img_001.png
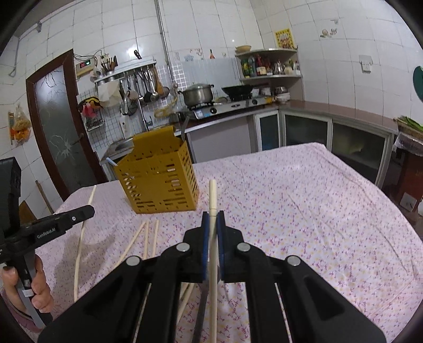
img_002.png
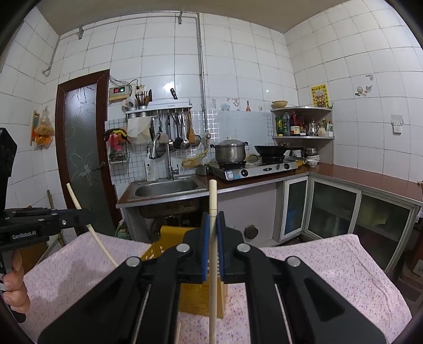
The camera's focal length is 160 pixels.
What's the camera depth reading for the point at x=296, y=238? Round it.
~142 cm

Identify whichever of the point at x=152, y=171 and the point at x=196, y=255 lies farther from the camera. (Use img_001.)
the point at x=152, y=171

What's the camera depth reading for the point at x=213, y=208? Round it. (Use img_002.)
~13 cm

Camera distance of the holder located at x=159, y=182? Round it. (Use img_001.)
~30 cm

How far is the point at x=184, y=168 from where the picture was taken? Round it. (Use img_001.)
~30 cm

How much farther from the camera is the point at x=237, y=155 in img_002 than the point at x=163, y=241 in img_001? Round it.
95 cm

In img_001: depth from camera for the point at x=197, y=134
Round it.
~114 cm

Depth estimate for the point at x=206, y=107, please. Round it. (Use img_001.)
~117 cm

